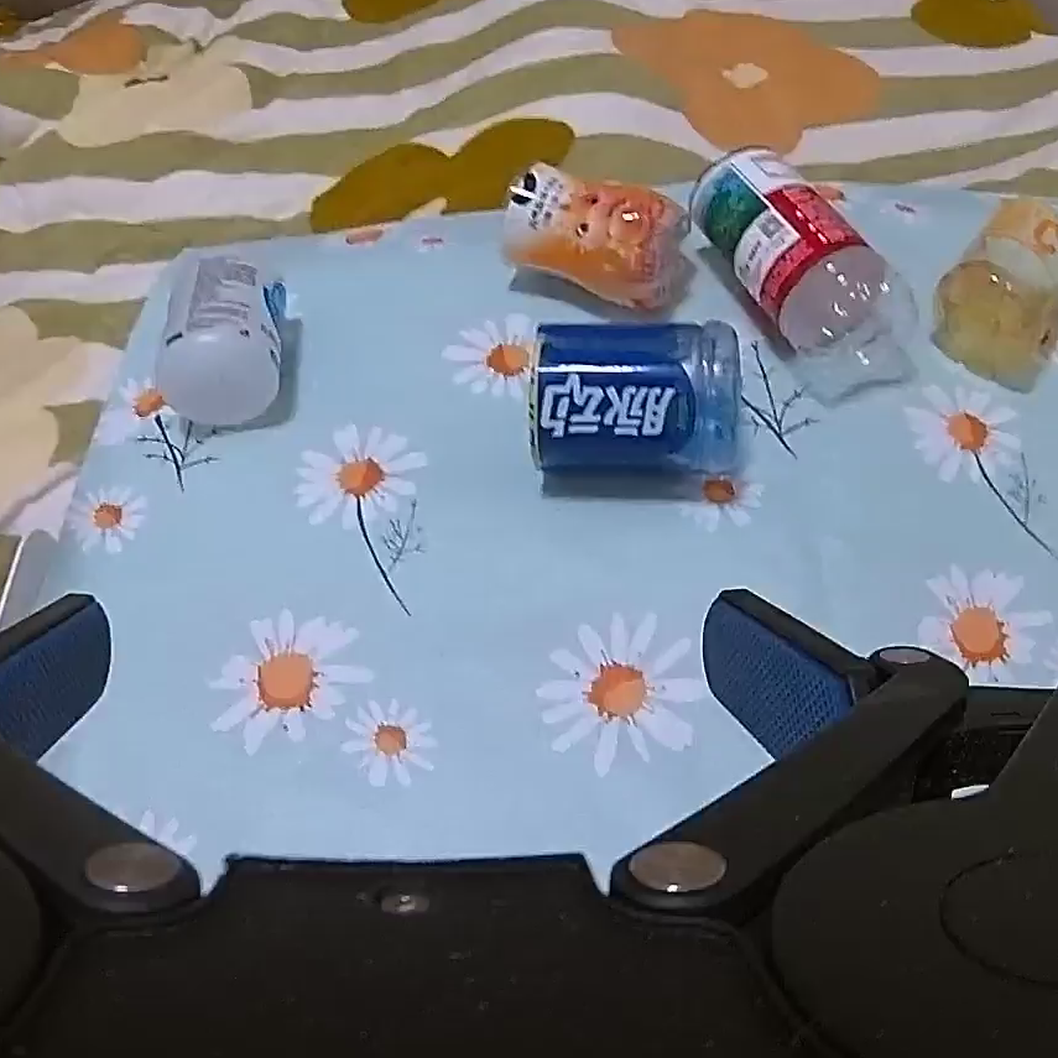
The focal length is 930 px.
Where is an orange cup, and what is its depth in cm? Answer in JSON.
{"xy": [599, 234], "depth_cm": 43.0}
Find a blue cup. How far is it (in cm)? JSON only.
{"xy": [636, 407], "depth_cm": 35.5}
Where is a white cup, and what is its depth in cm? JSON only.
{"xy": [224, 339], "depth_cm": 42.1}
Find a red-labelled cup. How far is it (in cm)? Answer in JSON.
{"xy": [803, 271], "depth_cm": 38.4}
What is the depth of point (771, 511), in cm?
36.8
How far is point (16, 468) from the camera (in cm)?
70.6
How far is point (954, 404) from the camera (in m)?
0.383
